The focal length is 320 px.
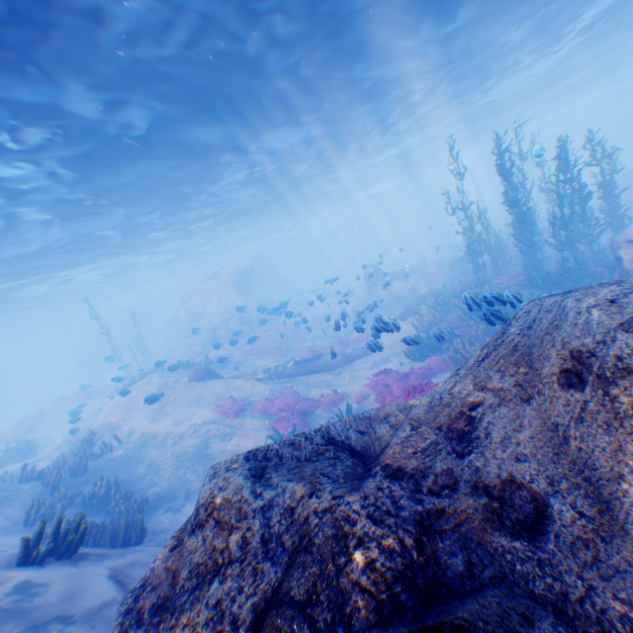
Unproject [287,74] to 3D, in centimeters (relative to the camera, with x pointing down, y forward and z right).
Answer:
(-945, 1237, -114)

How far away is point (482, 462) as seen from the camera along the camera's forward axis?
9.17ft

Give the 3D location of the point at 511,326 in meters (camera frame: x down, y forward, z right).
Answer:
(0.12, 3.79, 2.34)

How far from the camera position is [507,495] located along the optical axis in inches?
98.3

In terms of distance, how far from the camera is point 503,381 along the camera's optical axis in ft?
10.7

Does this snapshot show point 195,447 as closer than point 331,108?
Yes

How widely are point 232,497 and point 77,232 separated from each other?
75.1 feet

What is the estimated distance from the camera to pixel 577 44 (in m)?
21.6

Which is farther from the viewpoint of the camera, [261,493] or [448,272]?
[448,272]

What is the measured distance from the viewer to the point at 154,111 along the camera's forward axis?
11.4 metres

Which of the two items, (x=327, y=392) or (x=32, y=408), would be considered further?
(x=32, y=408)

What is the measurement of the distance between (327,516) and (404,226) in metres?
71.7

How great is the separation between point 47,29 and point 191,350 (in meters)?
23.6

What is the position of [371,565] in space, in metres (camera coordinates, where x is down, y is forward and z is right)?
(1.80, 2.29, 0.40)

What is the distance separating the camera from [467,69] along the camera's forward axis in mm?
18625

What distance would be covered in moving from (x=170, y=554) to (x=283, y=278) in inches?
1761

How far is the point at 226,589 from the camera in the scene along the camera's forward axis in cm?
249

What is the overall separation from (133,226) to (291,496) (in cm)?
2492

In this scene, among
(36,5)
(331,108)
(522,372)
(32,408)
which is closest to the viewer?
(522,372)

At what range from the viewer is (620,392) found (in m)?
2.39

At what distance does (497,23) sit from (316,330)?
63.1 ft

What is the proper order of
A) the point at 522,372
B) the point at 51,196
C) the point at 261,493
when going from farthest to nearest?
the point at 51,196, the point at 522,372, the point at 261,493

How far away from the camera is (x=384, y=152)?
29844 mm
